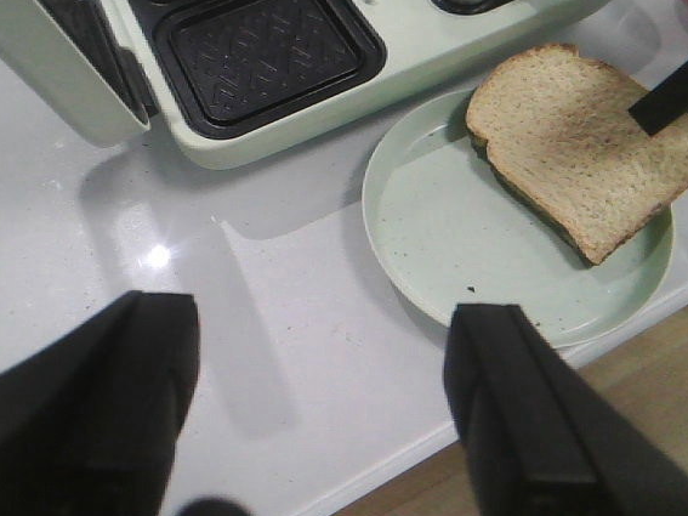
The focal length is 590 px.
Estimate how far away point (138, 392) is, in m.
0.085
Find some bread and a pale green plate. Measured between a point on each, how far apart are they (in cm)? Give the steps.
Bread: at (557, 131), depth ~ 38.8 cm
Pale green plate: at (454, 241), depth ~ 37.5 cm
Offset in the image plane ~ 9.9 cm
Depth offset = 38.8 - 37.5 = 1.3 cm
Distance = sqrt(offset in the image plane**2 + depth offset**2) = sqrt(9.9**2 + 1.3**2) = 10.0 cm
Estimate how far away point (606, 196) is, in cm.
37.2
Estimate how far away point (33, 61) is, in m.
0.253
